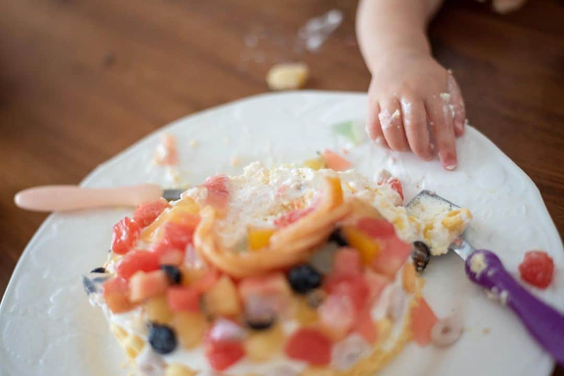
* **the spot at pixel [59, 318] depth (from camera):** 43.4 cm
* **the pineapple piece seen at [223, 298] distance to camera:** 35.7 cm
* **real distance the blueberry seen at [304, 278] to the yellow fruit piece seen at [170, 217]:** 7.9 cm
